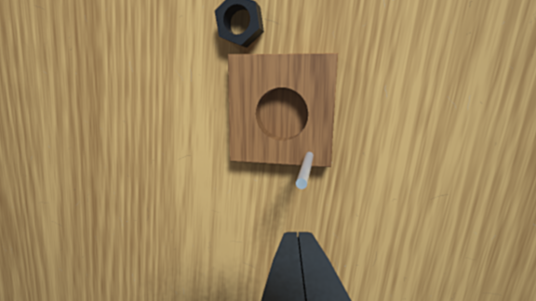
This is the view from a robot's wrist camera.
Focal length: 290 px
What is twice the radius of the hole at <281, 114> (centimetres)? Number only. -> 4.1
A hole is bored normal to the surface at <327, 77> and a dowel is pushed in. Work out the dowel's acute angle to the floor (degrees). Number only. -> 90
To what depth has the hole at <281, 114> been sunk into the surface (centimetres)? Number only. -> 1.5
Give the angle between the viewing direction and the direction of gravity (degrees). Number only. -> 17
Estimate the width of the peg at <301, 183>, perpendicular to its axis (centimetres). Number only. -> 0.6
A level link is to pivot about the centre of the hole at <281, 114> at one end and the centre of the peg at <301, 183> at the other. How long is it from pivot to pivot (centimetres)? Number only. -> 3.8
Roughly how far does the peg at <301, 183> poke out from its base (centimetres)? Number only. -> 6.8
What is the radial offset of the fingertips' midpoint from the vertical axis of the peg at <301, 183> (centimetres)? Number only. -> 0.4
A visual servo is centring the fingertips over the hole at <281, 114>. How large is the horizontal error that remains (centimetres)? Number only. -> 4.2
